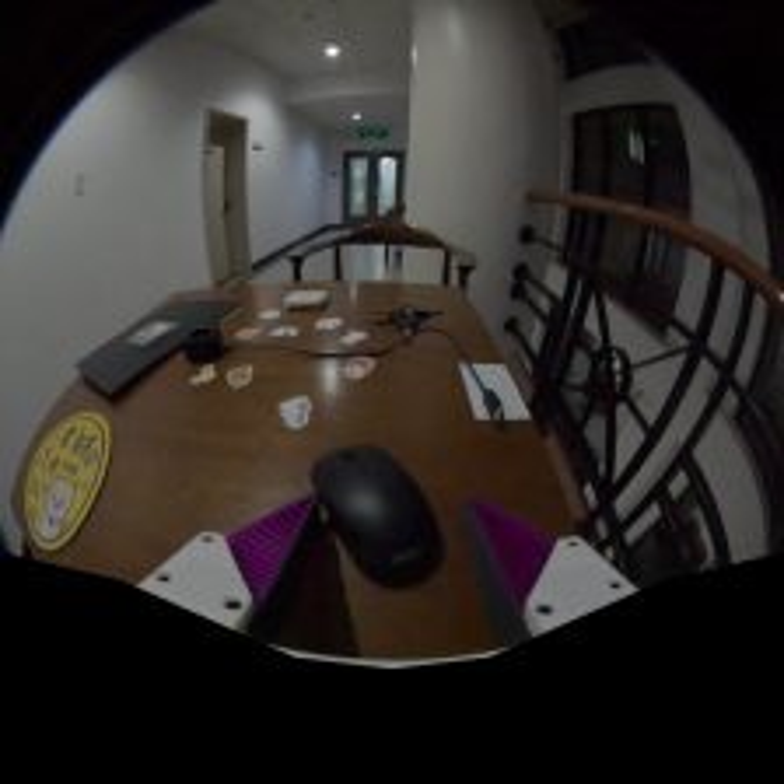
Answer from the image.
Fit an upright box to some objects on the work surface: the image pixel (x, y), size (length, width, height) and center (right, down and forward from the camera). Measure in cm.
black computer mouse: [376, 509], [9.0, 5.3, 3.7], [-1.0, 7.7, 17.9] cm

